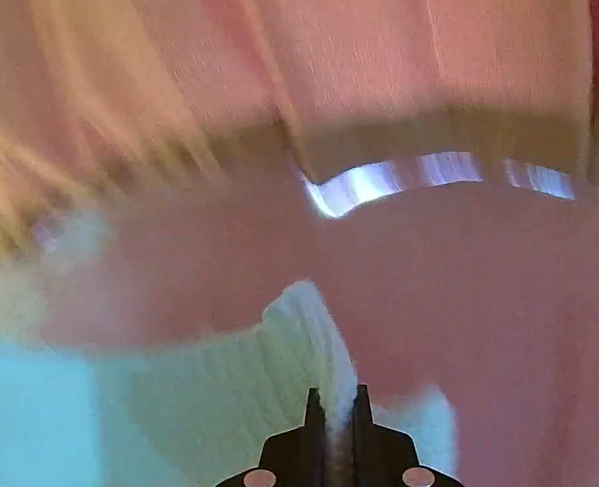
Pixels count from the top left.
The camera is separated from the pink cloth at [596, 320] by 7.7 inches.
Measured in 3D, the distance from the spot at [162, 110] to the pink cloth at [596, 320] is 17.0 inches.
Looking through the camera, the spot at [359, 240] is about 12.3 inches away.
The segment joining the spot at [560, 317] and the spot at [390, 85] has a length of 8.6 inches.
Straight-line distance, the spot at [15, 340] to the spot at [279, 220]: 12.7 inches.
